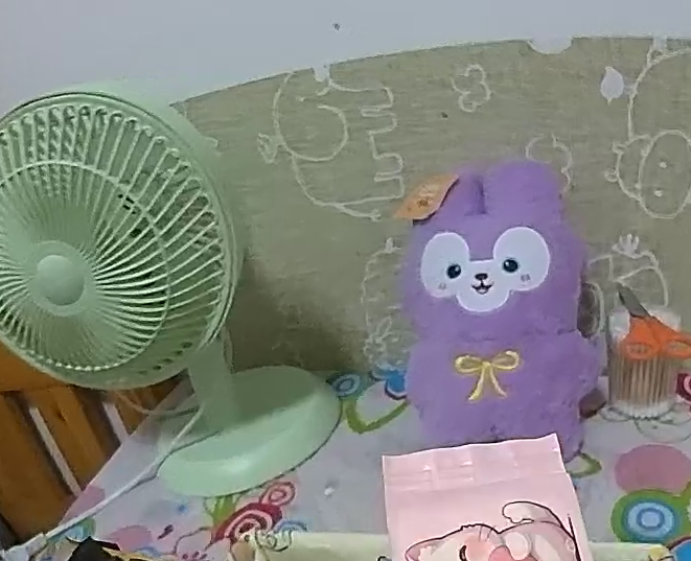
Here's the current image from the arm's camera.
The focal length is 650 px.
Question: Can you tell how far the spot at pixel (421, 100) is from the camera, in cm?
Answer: It's 50.3 centimetres away.

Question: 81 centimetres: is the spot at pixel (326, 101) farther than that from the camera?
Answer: no

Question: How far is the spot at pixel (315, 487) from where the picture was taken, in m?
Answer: Close to 0.465 metres.

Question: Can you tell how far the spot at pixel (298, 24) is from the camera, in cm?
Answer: 51.4 centimetres from the camera.

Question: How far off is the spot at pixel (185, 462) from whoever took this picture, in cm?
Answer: Approximately 50.8 centimetres.

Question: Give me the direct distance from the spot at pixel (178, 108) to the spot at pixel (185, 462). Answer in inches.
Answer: ~12.5 inches

